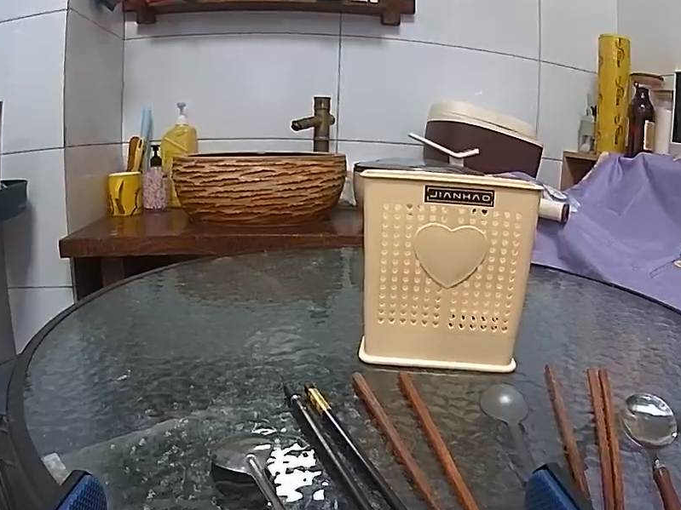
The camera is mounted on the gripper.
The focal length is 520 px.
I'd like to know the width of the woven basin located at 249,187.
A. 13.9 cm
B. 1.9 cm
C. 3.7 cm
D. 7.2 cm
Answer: A
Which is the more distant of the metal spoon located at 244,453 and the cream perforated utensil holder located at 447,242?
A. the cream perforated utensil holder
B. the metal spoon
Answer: A
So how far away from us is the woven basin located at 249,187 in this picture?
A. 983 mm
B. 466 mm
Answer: A
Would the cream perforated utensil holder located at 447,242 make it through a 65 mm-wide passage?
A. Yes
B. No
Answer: B
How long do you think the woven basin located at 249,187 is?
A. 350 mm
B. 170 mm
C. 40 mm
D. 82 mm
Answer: A
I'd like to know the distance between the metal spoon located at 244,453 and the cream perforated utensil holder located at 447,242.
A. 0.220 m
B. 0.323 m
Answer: A
